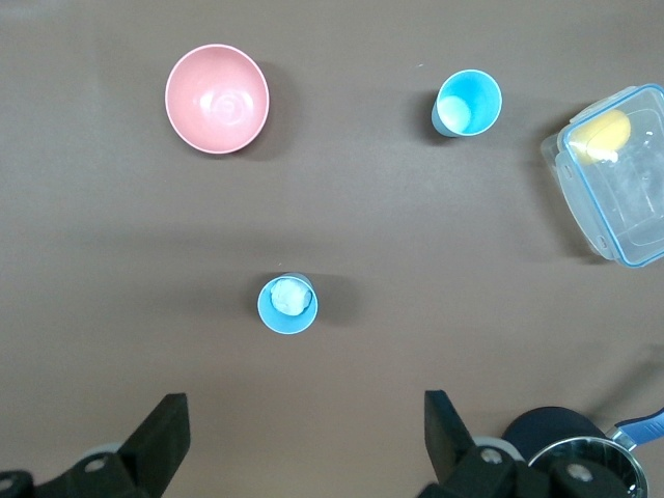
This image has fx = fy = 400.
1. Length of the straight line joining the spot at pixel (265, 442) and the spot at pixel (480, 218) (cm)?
47.3 cm
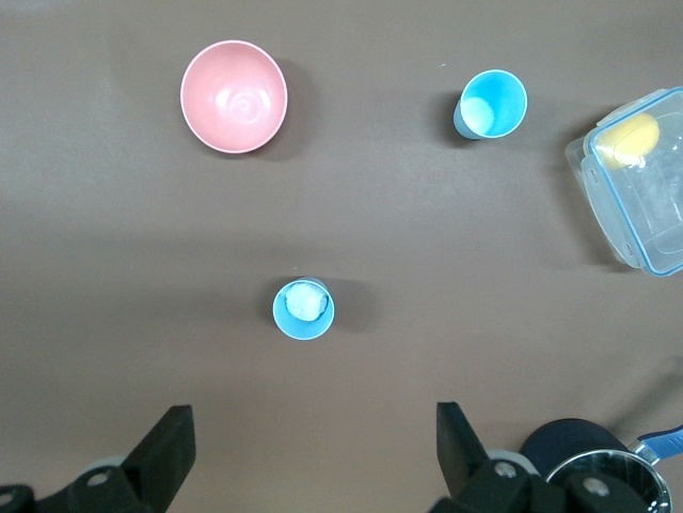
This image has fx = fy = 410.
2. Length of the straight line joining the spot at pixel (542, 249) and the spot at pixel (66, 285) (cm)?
68.6 cm
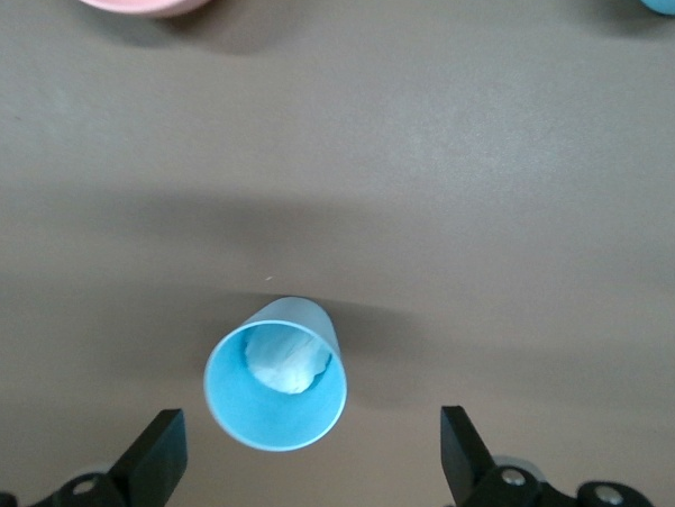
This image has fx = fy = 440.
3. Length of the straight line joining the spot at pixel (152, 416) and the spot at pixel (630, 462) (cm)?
36.0 cm
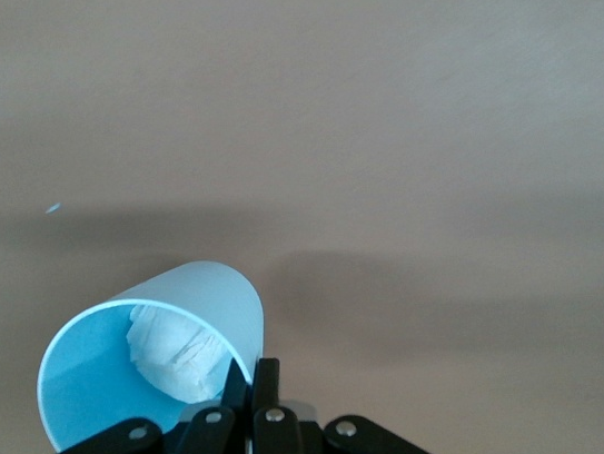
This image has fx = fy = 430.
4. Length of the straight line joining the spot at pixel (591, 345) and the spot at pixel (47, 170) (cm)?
39.0 cm
